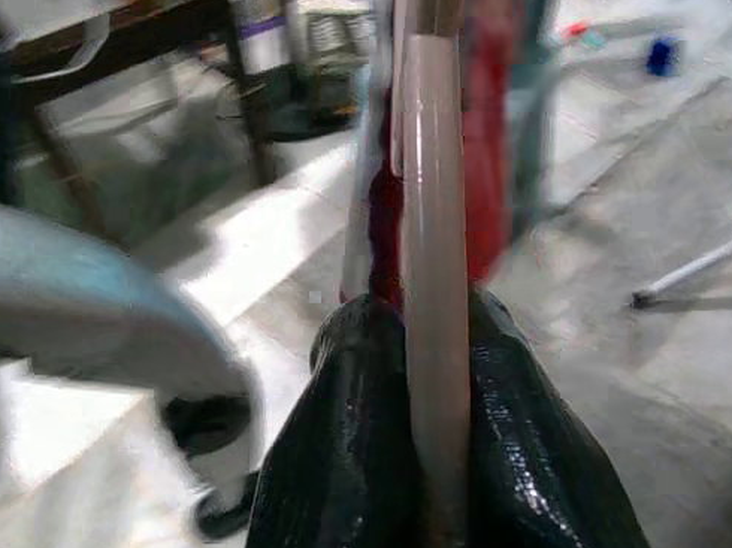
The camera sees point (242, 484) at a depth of 0.775 m.
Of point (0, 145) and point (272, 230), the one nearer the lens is point (0, 145).
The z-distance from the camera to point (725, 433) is 0.899 m.
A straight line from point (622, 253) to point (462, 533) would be 1.137 m long.
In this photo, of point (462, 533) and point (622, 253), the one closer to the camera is point (462, 533).
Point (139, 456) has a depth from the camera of 0.939 m.
